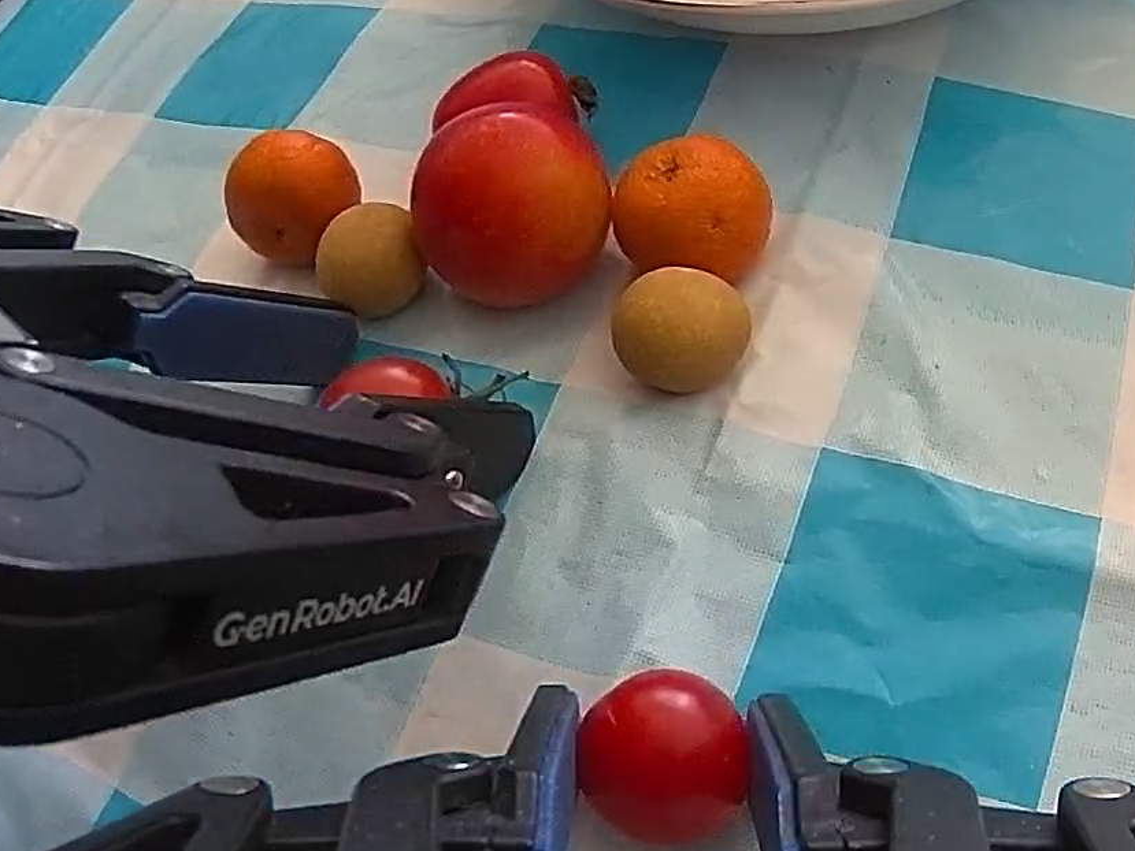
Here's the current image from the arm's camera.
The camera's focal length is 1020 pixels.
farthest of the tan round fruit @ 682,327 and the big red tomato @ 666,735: the tan round fruit
